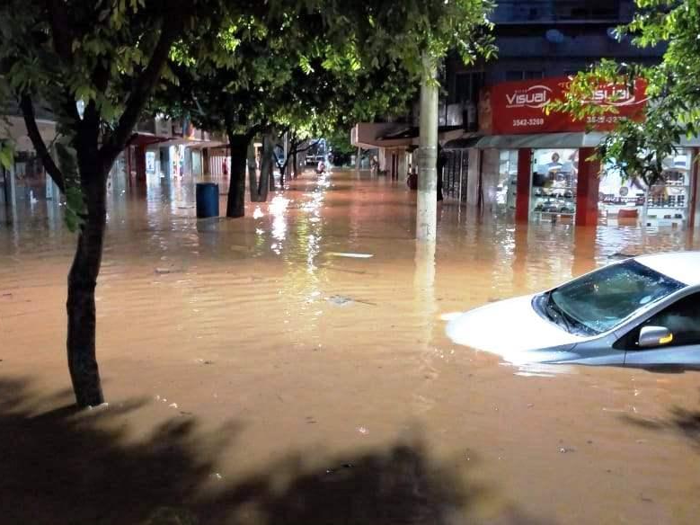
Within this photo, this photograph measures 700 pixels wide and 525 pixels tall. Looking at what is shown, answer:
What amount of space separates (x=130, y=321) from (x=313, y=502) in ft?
16.3

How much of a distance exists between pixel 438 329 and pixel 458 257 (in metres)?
5.87

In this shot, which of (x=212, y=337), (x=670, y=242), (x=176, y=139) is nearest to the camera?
(x=212, y=337)

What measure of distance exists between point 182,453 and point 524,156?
18.7 m

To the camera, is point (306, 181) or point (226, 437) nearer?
point (226, 437)

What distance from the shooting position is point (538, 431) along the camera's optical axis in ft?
17.7

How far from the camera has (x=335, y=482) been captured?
4.55 m

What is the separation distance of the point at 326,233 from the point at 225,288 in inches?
291

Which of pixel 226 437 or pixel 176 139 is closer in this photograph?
pixel 226 437

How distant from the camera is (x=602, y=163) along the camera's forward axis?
765 cm

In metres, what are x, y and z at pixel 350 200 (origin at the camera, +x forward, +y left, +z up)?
(31.14, -0.03, 2.56)

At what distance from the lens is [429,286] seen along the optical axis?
11041 mm

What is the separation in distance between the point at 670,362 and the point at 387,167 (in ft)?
210

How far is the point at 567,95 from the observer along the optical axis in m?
7.90

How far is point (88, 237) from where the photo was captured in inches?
208

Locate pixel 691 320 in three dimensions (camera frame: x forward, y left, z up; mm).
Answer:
(6363, -2810, -478)

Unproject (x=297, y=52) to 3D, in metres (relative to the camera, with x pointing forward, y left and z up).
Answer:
(7.04, 0.49, 1.95)

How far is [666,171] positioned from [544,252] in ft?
25.4

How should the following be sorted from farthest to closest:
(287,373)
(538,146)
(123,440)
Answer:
1. (538,146)
2. (287,373)
3. (123,440)

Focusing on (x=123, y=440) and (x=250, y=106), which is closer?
(x=123, y=440)

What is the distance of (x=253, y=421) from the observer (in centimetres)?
551

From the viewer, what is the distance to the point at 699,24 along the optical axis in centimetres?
670

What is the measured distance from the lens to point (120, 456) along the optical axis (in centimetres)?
489
